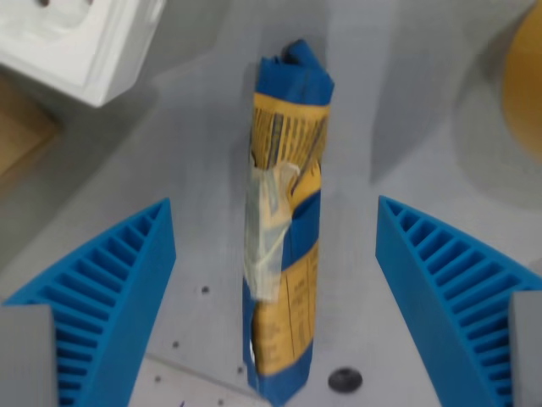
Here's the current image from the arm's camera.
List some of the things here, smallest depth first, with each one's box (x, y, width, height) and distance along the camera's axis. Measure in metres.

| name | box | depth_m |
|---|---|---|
| white power socket | [0, 0, 166, 107] | 0.155 |
| blue yellow rolled wrapper | [243, 40, 91, 366] | 0.175 |
| brown cardboard box | [0, 77, 59, 119] | 0.188 |
| orange round object | [503, 2, 39, 158] | 0.192 |

